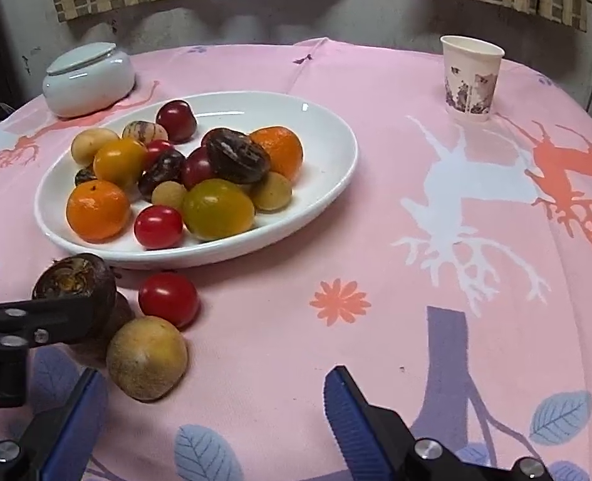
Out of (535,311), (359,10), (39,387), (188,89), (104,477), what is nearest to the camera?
(104,477)

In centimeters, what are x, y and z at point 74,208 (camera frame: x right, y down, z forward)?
(-14.7, -2.4, 22.8)

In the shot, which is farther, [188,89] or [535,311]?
[188,89]

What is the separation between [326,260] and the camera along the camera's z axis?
23.8 centimetres

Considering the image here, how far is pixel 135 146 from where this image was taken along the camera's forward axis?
0.844 ft

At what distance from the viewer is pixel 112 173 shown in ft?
0.823

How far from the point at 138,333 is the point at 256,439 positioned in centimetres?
7.4

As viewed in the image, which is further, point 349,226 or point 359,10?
point 359,10

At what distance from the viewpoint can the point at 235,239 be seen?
7.75 inches

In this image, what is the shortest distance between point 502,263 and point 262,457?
0.612 feet

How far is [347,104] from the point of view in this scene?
15.88 inches

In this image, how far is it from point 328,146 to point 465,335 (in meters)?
0.184

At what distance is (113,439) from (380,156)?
0.290 m

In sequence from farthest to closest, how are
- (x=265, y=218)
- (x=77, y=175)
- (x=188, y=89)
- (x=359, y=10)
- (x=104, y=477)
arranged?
1. (x=359, y=10)
2. (x=188, y=89)
3. (x=77, y=175)
4. (x=265, y=218)
5. (x=104, y=477)

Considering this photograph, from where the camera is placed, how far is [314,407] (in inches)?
6.55

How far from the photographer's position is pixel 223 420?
16.1 centimetres

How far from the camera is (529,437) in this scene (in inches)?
5.70

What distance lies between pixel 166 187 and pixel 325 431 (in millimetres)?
180

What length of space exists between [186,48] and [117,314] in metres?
0.617

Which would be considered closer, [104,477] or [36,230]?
[104,477]

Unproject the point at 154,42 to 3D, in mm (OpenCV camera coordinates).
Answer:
(-422, -655, 1069)

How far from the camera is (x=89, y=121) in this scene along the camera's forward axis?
1.426 ft

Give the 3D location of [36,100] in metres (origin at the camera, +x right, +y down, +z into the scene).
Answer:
(-0.443, -0.265, 0.538)
